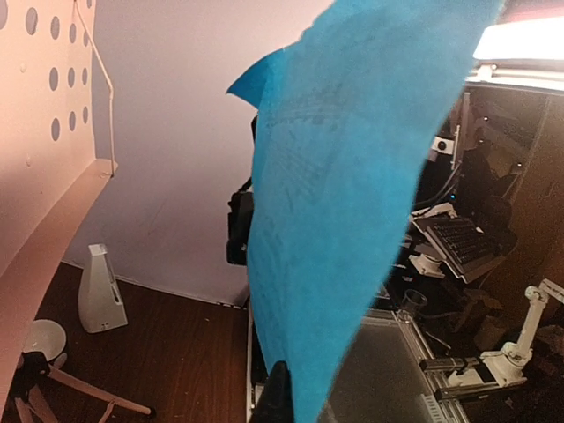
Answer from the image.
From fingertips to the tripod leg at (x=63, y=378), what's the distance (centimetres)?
About 31.5 centimetres straight-line.

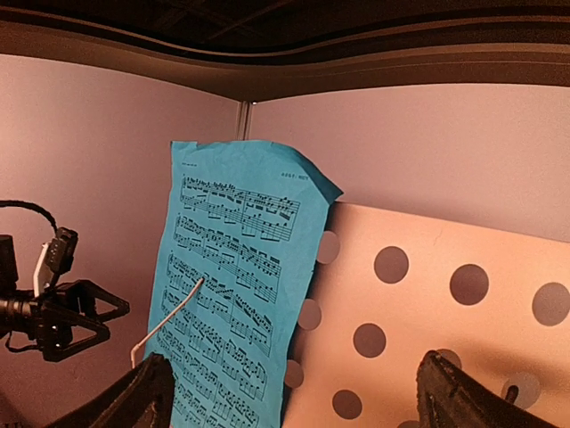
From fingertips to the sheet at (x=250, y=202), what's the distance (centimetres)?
About 13.8 centimetres straight-line.

